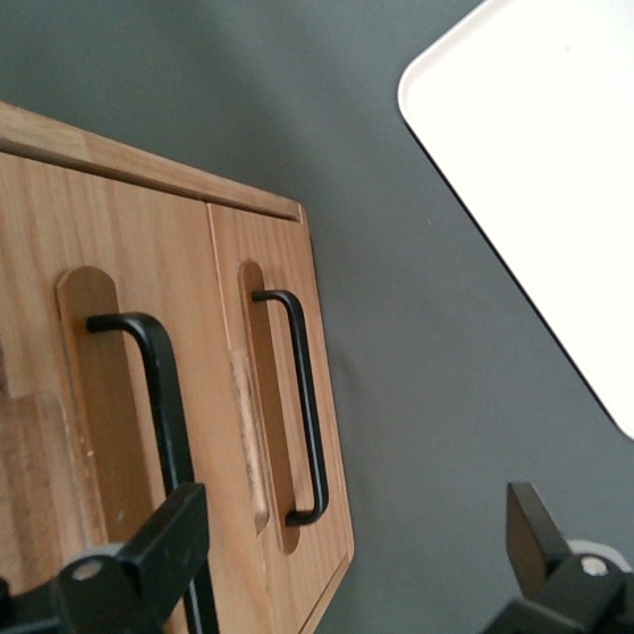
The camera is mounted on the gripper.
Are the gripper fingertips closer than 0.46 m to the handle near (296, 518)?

Yes

